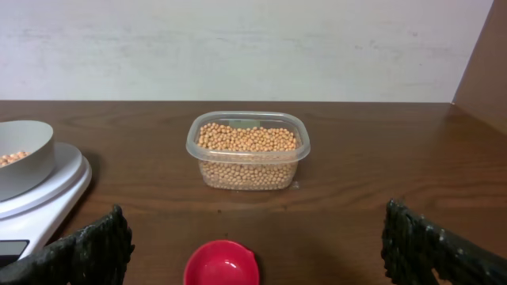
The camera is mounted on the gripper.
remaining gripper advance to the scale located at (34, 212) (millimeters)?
143 mm
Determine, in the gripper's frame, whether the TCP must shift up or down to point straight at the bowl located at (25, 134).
down
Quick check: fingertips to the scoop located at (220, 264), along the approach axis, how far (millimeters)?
98 mm
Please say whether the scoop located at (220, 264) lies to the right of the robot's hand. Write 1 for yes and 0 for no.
0
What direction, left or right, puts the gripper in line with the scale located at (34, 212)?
left
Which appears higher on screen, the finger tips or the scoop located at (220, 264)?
the finger tips
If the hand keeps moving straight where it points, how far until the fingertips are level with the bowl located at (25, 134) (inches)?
8.8 in
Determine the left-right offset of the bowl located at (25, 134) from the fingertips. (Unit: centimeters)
left by 28.7 cm
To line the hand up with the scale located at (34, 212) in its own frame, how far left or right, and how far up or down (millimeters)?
left by 234 mm, down by 112 mm
